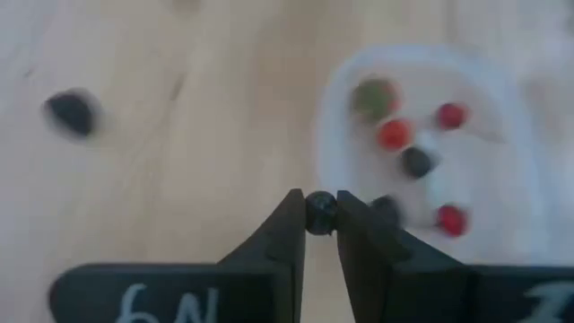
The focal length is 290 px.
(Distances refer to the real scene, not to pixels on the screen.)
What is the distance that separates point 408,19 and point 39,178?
1.037 ft

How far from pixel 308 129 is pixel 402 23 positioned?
15.1cm

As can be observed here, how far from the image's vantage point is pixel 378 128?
0.23 metres

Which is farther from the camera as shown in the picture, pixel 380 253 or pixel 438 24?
pixel 438 24

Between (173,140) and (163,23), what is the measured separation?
89mm

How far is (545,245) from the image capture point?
9.90 inches

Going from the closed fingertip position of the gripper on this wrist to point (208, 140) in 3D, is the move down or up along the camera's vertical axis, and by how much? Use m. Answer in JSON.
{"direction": "up", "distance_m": 0.033}

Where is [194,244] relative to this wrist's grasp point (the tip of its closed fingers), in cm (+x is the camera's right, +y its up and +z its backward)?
(-6.8, -3.2, -6.8)

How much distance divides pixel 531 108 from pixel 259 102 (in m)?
0.28

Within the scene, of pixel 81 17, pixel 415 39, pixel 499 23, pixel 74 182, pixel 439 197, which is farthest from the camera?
pixel 499 23

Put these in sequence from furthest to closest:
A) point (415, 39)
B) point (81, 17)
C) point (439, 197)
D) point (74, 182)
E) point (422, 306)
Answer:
point (415, 39) > point (439, 197) > point (81, 17) > point (74, 182) > point (422, 306)

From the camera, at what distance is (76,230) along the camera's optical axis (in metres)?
0.16

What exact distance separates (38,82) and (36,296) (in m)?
0.12

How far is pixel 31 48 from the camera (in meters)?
0.18

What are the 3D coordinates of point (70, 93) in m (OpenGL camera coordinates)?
(-0.125, 0.039, -0.166)

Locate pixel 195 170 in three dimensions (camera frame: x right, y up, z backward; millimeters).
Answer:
(-60, -5, -189)

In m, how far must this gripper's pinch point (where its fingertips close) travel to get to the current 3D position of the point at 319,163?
0.11

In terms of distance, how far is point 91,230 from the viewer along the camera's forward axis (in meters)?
0.17

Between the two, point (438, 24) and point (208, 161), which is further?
point (438, 24)

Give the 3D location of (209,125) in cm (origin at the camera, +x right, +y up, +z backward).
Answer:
(-5.4, 2.5, -19.9)

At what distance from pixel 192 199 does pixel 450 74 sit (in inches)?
9.99

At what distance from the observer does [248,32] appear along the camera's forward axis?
0.23 m

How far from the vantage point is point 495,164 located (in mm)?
259

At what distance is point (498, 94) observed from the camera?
0.929ft

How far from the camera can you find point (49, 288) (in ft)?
0.50

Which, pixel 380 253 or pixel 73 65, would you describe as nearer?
pixel 380 253

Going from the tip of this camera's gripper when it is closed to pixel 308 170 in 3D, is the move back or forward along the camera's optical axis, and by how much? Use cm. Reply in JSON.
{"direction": "forward", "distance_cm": 10.1}
